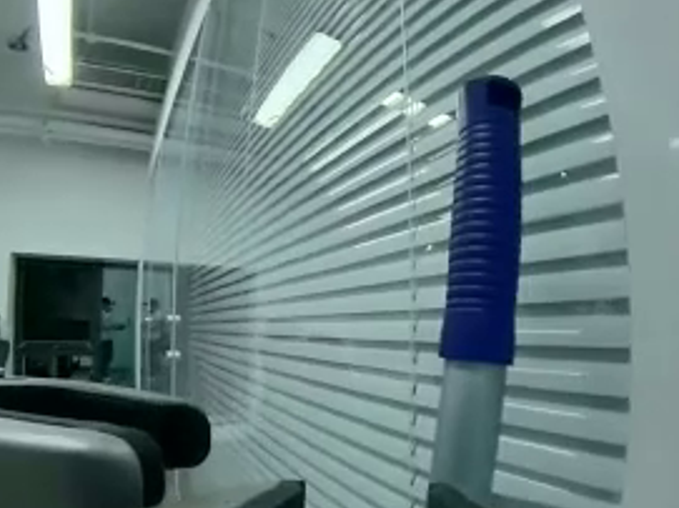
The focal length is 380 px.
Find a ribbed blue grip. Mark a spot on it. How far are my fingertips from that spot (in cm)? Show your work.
Where the fingertips would meet: at (334, 484), depth ≈ 10.7 cm
Ribbed blue grip: at (474, 248), depth ≈ 13.3 cm
Forward = object depth − fingertip depth = 13.3 − 10.7 = 2.6 cm
Right of the fingertips ≈ 4.9 cm
Down from the fingertips ≈ -7.4 cm
Distance = √(forward² + right² + down²) = √(2.6² + 4.9² + (-7.4)²) = 9.2 cm
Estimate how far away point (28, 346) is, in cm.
307.3
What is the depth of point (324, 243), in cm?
37.5
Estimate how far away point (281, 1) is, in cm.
56.5
